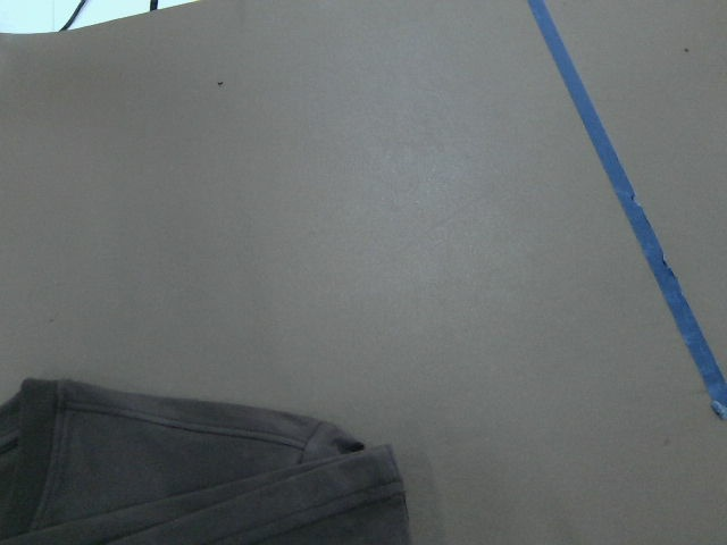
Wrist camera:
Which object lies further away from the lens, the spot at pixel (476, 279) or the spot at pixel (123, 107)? The spot at pixel (123, 107)
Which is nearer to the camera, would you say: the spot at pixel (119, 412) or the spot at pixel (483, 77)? The spot at pixel (119, 412)
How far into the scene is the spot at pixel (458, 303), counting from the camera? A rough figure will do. 28 centimeters
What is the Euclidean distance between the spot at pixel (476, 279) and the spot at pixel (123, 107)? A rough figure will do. 25 centimeters
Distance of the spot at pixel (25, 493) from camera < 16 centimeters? No
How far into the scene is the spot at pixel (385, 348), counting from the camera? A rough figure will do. 27 centimeters
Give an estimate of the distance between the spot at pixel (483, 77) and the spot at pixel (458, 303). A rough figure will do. 15 centimeters
